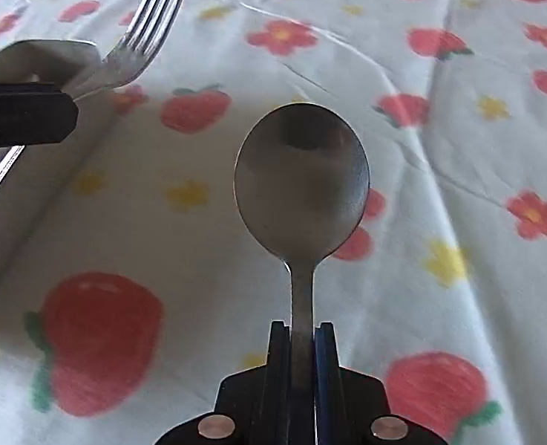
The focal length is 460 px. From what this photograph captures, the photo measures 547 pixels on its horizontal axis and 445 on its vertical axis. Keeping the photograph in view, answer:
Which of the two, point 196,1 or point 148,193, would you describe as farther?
point 196,1

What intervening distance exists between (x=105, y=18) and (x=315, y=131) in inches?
15.08

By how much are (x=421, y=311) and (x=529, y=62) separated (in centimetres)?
24.8

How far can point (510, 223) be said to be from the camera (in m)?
0.228

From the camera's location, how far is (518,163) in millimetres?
252

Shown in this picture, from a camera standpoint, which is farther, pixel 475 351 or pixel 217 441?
pixel 475 351

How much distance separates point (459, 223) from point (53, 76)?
1.026ft

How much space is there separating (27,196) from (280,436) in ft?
0.764

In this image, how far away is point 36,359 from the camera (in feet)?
0.684

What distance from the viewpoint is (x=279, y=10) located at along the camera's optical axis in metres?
0.385

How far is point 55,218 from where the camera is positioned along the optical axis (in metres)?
0.264

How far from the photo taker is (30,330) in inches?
8.61

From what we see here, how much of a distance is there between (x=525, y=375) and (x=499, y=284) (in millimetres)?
49

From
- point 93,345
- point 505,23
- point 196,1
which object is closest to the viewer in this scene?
point 93,345

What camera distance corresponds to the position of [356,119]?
0.286 meters

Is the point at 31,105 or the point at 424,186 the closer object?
the point at 31,105

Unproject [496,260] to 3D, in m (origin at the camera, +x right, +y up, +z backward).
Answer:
(0.114, -0.020, -0.216)

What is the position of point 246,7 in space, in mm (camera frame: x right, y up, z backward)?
(-27, 201, -394)

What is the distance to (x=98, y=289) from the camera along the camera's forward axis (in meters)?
0.230

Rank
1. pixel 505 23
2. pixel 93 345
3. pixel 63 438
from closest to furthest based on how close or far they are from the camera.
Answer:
pixel 63 438 → pixel 93 345 → pixel 505 23

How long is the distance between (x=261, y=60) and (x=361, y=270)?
0.194 metres

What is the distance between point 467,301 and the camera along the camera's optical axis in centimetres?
20.5

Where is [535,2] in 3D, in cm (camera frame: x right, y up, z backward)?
(26.8, 23.0, -37.8)
